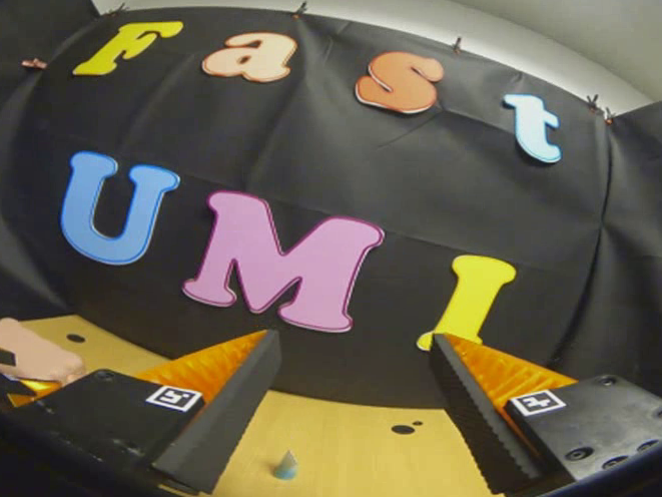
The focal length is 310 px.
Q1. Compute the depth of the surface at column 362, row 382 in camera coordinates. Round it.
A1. 0.66 m.

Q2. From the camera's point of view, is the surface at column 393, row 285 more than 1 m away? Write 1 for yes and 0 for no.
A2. 0

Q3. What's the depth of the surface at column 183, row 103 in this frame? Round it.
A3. 0.65 m.

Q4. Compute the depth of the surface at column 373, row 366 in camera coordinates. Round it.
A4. 0.65 m.

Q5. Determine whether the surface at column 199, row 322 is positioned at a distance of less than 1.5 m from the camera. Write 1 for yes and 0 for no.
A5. 1

